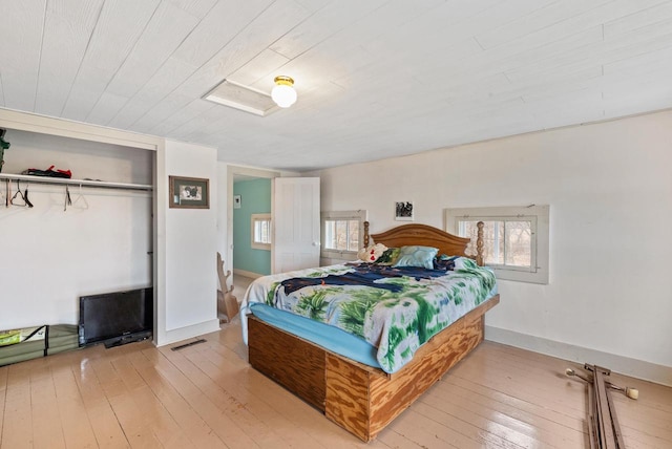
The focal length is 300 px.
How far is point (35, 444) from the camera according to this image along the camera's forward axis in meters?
1.87

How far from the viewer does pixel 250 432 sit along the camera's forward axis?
78.3 inches

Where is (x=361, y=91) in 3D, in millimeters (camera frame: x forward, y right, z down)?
(2240, 189, -977)

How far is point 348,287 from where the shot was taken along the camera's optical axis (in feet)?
8.13

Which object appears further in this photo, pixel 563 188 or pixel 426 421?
pixel 563 188

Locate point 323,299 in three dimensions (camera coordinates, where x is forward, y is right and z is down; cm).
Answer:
(224, -9, 55)

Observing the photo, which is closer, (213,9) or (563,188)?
(213,9)

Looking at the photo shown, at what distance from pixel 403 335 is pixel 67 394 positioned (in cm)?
268

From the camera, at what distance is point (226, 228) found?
4766 millimetres

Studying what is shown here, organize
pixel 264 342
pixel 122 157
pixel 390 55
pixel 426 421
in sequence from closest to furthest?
pixel 390 55 → pixel 426 421 → pixel 264 342 → pixel 122 157

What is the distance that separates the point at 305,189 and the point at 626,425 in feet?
14.6

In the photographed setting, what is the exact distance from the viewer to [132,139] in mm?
3283

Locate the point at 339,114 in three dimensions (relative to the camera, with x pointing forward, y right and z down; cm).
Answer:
(272, 3, -98)

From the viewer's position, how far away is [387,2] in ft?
4.35

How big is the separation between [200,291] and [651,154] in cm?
481

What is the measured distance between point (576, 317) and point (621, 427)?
45.5 inches

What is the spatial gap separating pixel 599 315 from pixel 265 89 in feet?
11.9

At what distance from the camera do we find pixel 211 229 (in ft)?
12.7

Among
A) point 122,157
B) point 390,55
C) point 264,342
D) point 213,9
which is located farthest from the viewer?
point 122,157

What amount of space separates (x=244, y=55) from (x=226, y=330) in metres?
3.29

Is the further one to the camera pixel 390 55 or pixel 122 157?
pixel 122 157

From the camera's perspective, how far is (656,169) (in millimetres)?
2650

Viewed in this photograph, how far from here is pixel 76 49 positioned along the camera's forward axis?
1688mm
